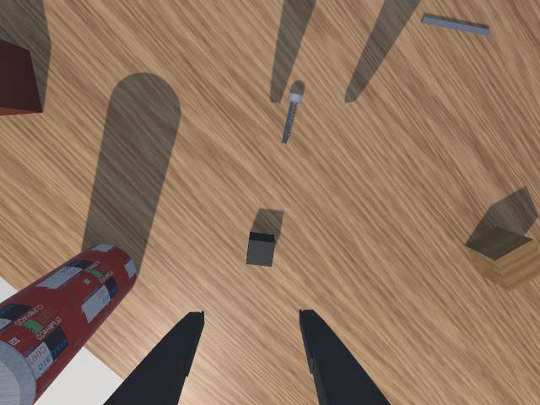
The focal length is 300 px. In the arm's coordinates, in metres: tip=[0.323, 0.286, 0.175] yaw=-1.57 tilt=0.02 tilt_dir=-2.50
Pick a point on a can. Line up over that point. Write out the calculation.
Can: at (58, 319)
Spot straight below the gripper: (253, 251)
Gap right in the picture ≈ -0.109 m
Gap up in the picture ≈ -0.009 m
Picture right, in the arm's axes = (cos(yaw), sin(yaw)) = (cos(-1.57), sin(-1.57)) = (0.001, -1.000)
Picture up, in the arm's axes = (-sin(yaw), cos(yaw)) = (1.000, 0.001)
Move = gap right × picture right + gap up × picture up = -0.109 × (0.001, -1.000) + (-0.009) × (1.000, 0.001) = (-0.009, 0.109) m
Target = tip + move = (0.323, 0.286) + (-0.009, 0.109) = (0.314, 0.395) m
Distance to move = √((-0.009)² + 0.109²) = 0.109 m
Lined up before moving (within 0.02 m)? 0.109 ≥ 0.02, so no
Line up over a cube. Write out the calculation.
Cube: at (261, 249)
Spot straight below the gripper: (253, 251)
Gap right in the picture ≈ 0.007 m
Gap up in the picture ≈ 0.002 m
Picture right, in the arm's axes = (cos(yaw), sin(yaw)) = (cos(-1.57), sin(-1.57)) = (0.001, -1.000)
Picture up, in the arm's axes = (-sin(yaw), cos(yaw)) = (1.000, 0.001)
Move = gap right × picture right + gap up × picture up = 0.007 × (0.001, -1.000) + 0.002 × (1.000, 0.001) = (0.002, -0.007) m
Target = tip + move = (0.323, 0.286) + (0.002, -0.007) = (0.325, 0.279) m
Distance to move = √(0.002² + (-0.007)²) = 0.007 m
Lined up before moving (within 0.02 m)? 0.007 < 0.02, so yes
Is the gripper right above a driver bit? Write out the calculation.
Driver bit: at (455, 25)
Spot straight below the gripper: (253, 251)
Gap right in the picture ≈ 0.163 m
Gap up in the picture ≈ 0.180 m
Picture right, in the arm's axes = (cos(yaw), sin(yaw)) = (cos(-1.57), sin(-1.57)) = (0.001, -1.000)
Picture up, in the arm's axes = (-sin(yaw), cos(yaw)) = (1.000, 0.001)
Move = gap right × picture right + gap up × picture up = 0.163 × (0.001, -1.000) + 0.180 × (1.000, 0.001) = (0.180, -0.163) m
Target = tip + move = (0.323, 0.286) + (0.180, -0.163) = (0.503, 0.123) m
Distance to move = √(0.180² + (-0.163)²) = 0.243 m
Lined up (within 0.02 m)? 0.243 ≥ 0.02, so no
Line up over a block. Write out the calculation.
Block: at (504, 257)
Spot straight below the gripper: (253, 251)
Gap right in the picture ≈ 0.205 m
Gap up in the picture ≈ -0.003 m
Picture right, in the arm's axes = (cos(yaw), sin(yaw)) = (cos(-1.57), sin(-1.57)) = (0.001, -1.000)
Picture up, in the arm's axes = (-sin(yaw), cos(yaw)) = (1.000, 0.001)
Move = gap right × picture right + gap up × picture up = 0.205 × (0.001, -1.000) + (-0.003) × (1.000, 0.001) = (-0.003, -0.205) m
Target = tip + move = (0.323, 0.286) + (-0.003, -0.205) = (0.320, 0.081) m
Distance to move = √((-0.003)² + (-0.205)²) = 0.205 m
Lined up before moving (within 0.02 m)? 0.205 ≥ 0.02, so no
